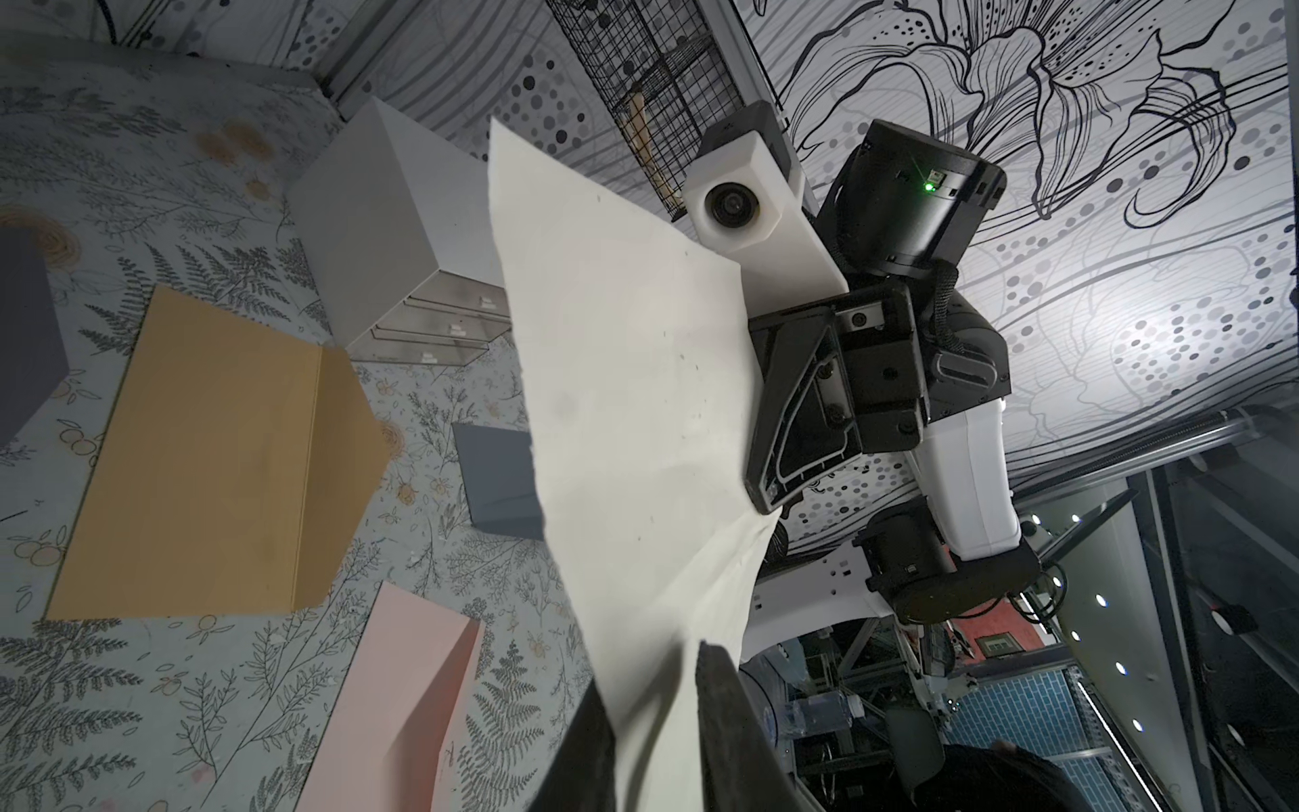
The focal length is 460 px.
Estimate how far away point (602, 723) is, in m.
0.07
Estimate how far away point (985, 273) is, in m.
0.62
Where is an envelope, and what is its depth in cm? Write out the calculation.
Pixel: (394, 731)
Endpoints: (339, 695), (460, 742)
Span in the image = √((460 - 339)² + (742 - 695)²) = 130 px
Actual span ≈ 10.6 cm
Distance = focal length × actual span / span in the image = 460 × 10.6 / 130 = 37.5 cm
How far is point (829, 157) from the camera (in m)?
0.58
